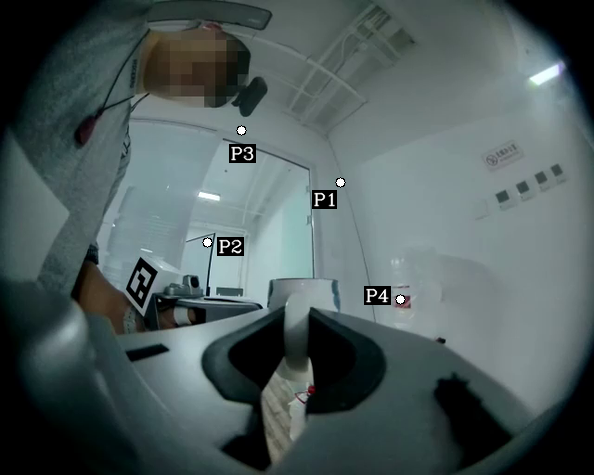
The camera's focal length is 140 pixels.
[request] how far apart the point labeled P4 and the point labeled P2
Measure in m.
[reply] 1.79
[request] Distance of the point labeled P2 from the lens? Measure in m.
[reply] 1.45
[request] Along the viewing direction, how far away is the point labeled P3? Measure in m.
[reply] 1.12
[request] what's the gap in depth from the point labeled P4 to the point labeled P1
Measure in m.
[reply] 0.87
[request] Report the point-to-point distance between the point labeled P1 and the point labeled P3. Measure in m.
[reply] 1.14
